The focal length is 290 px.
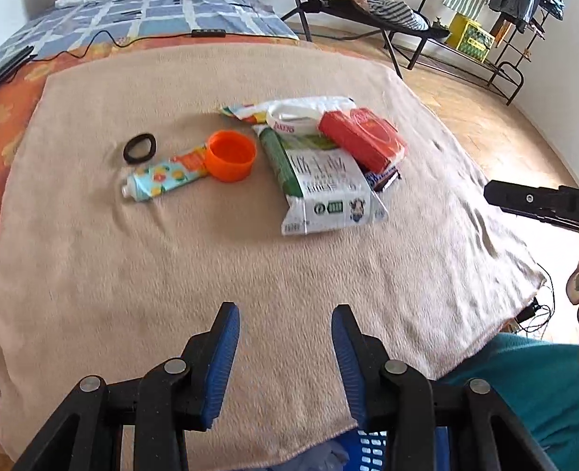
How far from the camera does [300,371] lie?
18.9 centimetres

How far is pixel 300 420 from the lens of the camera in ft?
0.556

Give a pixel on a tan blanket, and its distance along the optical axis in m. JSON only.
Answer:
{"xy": [170, 270], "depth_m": 0.201}

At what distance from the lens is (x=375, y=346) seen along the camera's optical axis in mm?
87

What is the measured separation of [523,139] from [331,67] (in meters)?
2.106

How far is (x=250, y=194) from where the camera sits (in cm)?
25.7

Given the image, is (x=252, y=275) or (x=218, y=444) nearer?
(x=218, y=444)

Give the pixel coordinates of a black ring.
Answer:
(139,149)

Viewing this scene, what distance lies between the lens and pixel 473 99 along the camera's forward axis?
5.317 ft

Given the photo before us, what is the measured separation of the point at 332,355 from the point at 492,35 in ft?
8.539

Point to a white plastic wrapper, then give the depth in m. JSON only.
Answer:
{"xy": [306, 112], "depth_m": 0.294}

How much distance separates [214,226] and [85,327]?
0.130m

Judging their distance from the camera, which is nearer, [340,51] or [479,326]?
[479,326]

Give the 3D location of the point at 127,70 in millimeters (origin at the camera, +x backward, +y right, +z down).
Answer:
(-323, -232, -239)

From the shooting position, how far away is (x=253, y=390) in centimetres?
17.4

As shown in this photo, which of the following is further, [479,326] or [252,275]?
[479,326]

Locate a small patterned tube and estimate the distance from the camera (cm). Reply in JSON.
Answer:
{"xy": [163, 176], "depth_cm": 23.5}

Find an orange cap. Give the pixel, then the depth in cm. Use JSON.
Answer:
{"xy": [231, 156], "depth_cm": 26.1}

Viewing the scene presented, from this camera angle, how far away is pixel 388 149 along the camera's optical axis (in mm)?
267

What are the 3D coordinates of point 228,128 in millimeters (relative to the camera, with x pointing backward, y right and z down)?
(-298, -66, -116)

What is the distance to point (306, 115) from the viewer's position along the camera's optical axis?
28.9 centimetres

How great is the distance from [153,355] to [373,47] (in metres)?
2.044
